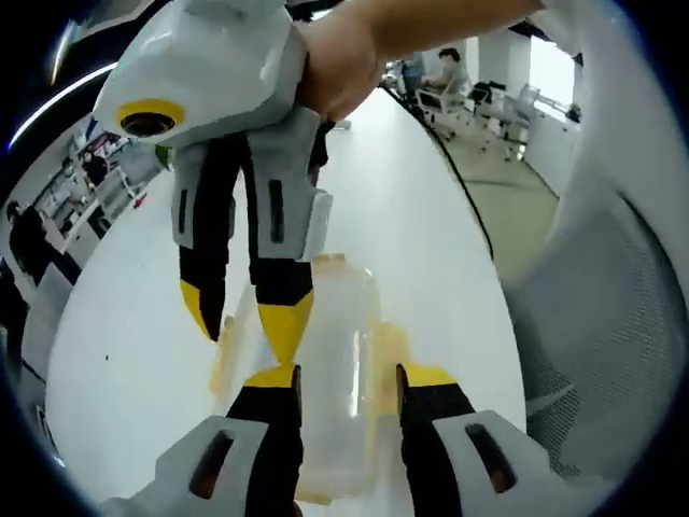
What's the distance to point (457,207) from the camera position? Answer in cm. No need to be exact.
From where the picture was taken, point (457,207) is about 33 centimeters away.
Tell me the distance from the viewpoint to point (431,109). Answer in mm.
Point (431,109) lies at roughly 2566 millimeters from the camera.
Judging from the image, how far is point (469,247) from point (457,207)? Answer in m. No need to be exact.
Measured in 3D, the distance from point (469,247) to point (457,207) is 0.09 meters.
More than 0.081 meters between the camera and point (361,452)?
Yes.
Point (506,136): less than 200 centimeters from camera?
No.
